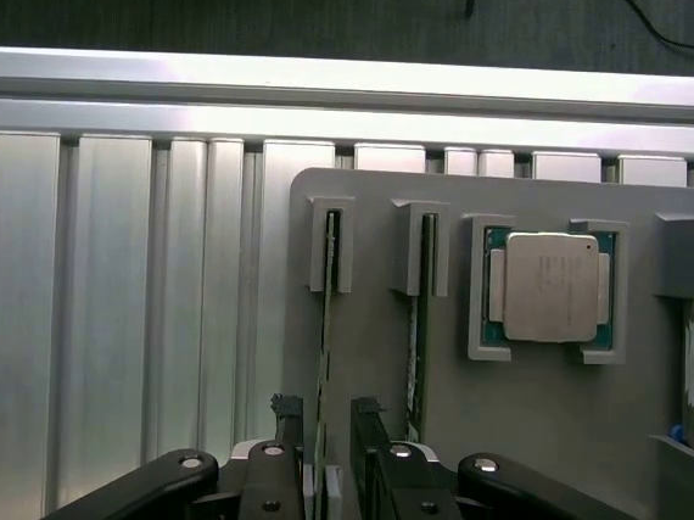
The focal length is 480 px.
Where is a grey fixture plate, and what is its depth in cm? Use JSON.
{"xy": [574, 419], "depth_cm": 20.1}
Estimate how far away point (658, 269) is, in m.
0.204
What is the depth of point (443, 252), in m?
0.179
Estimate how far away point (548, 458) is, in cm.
20.0
